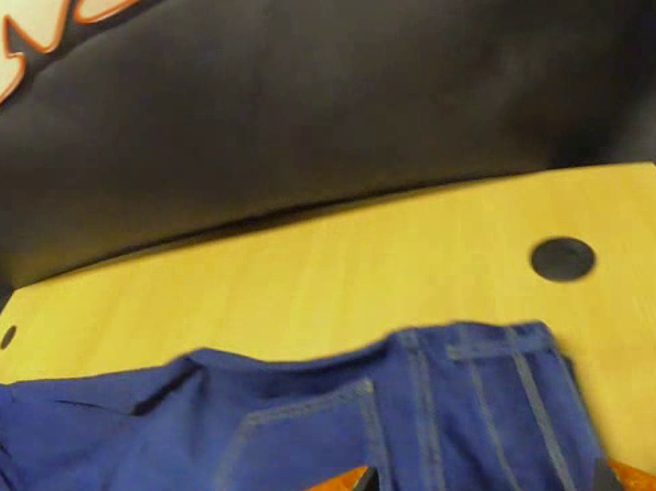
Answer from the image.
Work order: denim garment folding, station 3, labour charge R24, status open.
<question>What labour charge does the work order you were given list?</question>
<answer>The work order lists a labour charge of R24.</answer>
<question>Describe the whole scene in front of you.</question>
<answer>A piece of blue denim clothing with pale stitching is spread on a yellowish tabletop that has dark round spots on it. Behind the table is a large black surface, with some orange outlined shapes in the top left corner. Two orange gripper tips poke in along the bottom edge.</answer>
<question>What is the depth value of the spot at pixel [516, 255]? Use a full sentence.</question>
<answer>The camera sees the spot at pixel [516, 255] at a depth of 12.2 in.</answer>
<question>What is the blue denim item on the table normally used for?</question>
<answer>Wearing as clothing</answer>
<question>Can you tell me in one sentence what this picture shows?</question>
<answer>A blue denim garment lies on a yellow wood-look table in front of a dark backdrop, with the orange tips of my gripper at the bottom edge.</answer>
